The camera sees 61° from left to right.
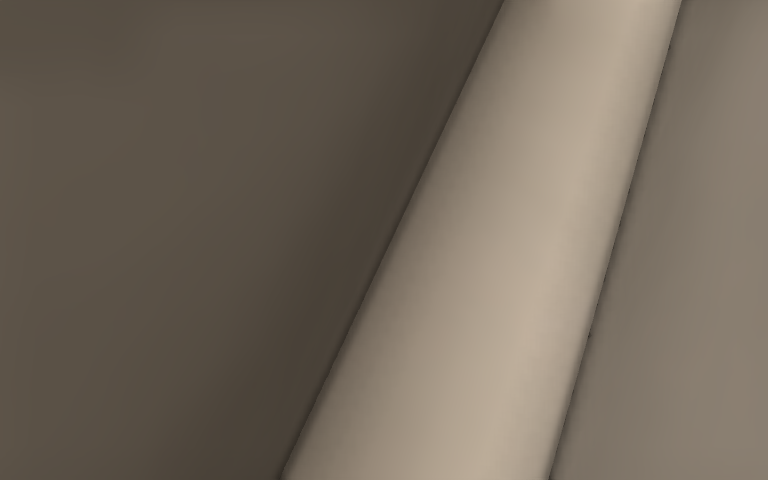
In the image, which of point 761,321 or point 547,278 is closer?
point 761,321

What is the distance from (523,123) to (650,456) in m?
0.324

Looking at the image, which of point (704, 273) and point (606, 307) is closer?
point (704, 273)

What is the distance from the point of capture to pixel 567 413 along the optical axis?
0.419 meters

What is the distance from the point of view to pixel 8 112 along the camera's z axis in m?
0.074

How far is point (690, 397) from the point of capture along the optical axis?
0.246 meters

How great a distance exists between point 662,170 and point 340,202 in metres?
0.260

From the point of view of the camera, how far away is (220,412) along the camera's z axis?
8.22 inches

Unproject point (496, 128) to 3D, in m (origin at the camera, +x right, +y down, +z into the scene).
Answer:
(0.090, -0.089, 0.526)

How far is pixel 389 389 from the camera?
0.421 m

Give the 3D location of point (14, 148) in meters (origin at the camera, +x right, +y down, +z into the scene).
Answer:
(-0.043, -0.011, 0.077)

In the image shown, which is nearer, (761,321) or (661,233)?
(761,321)

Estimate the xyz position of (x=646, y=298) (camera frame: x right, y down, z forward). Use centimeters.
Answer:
(13.9, 3.1, 35.0)

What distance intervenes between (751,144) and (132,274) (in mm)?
271

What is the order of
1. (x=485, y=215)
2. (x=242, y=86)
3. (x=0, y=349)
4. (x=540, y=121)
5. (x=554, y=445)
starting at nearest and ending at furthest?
(x=0, y=349), (x=242, y=86), (x=554, y=445), (x=485, y=215), (x=540, y=121)

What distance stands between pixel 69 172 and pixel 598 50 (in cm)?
55.8

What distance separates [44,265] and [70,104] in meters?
0.023

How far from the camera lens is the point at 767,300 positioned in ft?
0.710

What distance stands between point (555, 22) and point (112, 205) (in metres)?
0.554

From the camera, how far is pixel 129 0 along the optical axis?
8.7 cm

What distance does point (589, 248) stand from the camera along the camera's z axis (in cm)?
48.0

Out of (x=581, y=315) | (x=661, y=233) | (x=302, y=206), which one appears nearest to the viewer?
(x=302, y=206)

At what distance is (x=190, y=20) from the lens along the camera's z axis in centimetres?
10.3
